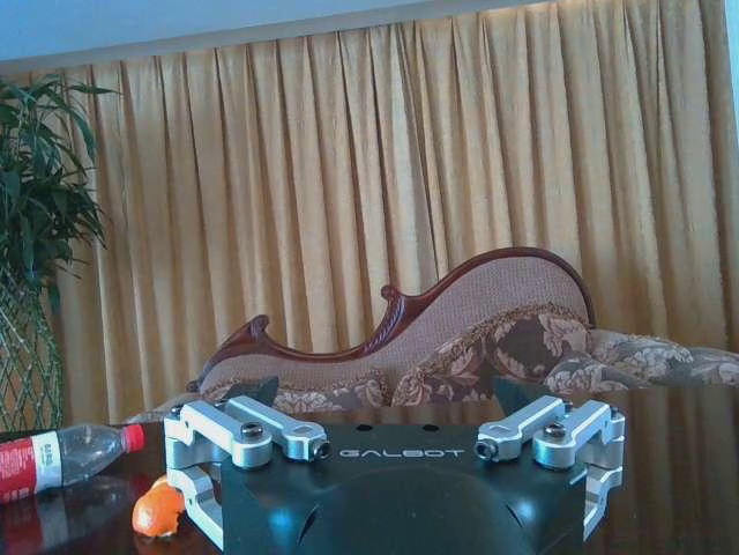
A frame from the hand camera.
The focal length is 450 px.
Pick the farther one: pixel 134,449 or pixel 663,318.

Pixel 663,318.

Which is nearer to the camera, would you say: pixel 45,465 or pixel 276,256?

Pixel 45,465.

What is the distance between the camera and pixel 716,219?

About 2.26m.

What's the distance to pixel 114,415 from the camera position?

About 2.44m.

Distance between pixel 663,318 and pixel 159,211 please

About 2.69m.

